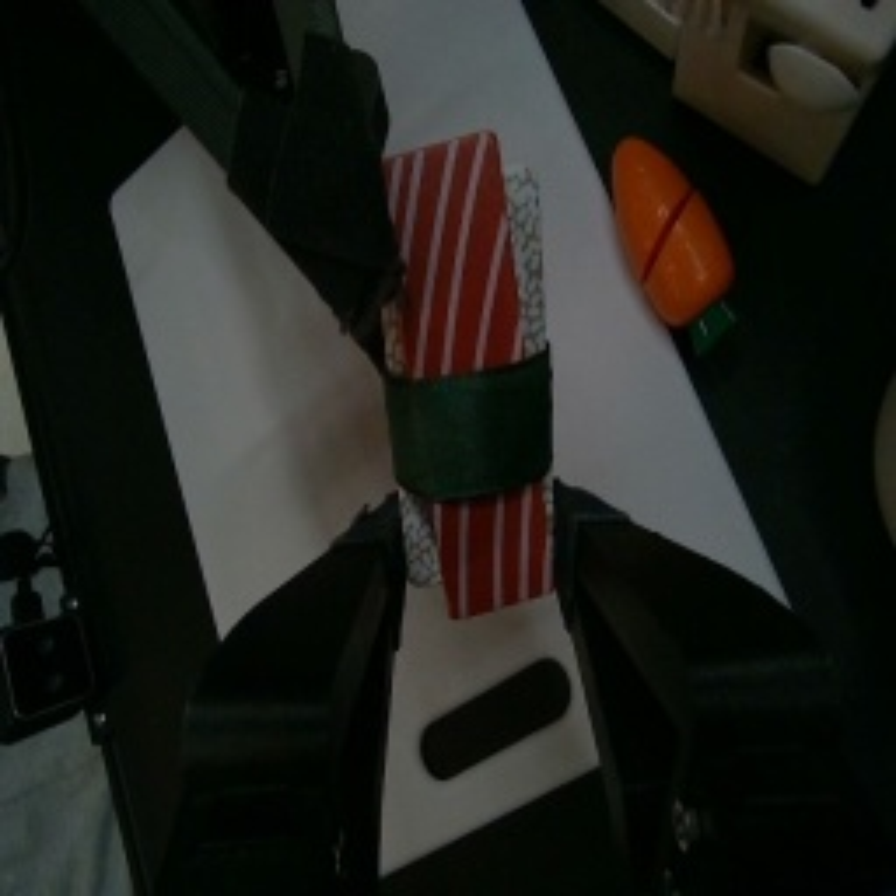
**Question:** With the black strip as the goal, is the required motion of the white board at pixel (260, 421) to the left or to the right in the image?
**Answer:** right

**Question:** In the displayed image, does the white board at pixel (260, 421) lie down or up relative to the black strip?
**Answer:** up

